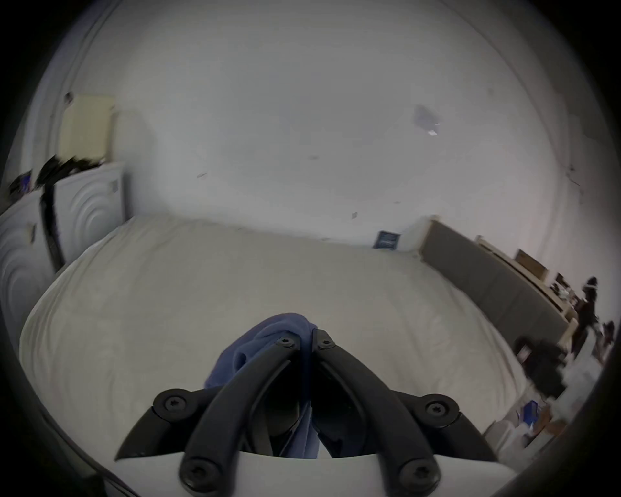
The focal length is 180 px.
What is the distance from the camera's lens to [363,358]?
1.394 feet

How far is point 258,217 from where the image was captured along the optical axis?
1.076m

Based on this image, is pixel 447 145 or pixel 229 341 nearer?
pixel 229 341

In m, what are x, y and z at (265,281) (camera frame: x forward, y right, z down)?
(0.634, -0.162, 0.112)

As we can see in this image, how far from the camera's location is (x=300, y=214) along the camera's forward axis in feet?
3.610

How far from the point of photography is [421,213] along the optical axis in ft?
3.888

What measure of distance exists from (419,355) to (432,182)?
1.161 meters

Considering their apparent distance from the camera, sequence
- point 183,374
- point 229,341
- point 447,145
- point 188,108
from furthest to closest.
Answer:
point 447,145 > point 188,108 > point 229,341 > point 183,374

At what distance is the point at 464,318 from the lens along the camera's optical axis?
60.7 centimetres

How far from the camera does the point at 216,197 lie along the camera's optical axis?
98.7 centimetres

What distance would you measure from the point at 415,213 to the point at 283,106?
1.115 m

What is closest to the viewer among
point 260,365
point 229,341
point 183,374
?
point 260,365

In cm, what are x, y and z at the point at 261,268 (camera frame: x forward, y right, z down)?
(69.5, -19.0, 7.4)

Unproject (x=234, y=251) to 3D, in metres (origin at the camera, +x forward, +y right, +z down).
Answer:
(0.755, -0.331, 0.010)

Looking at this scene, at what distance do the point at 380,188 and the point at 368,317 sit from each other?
0.835 meters

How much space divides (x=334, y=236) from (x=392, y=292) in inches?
22.30

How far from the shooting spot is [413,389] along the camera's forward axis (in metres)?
0.346

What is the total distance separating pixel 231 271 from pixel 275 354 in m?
0.616

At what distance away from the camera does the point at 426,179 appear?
1.071 m

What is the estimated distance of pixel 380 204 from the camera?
44.37 inches

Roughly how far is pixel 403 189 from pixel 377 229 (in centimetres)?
33.2

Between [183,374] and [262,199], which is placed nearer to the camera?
[183,374]

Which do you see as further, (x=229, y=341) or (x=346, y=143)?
(x=346, y=143)
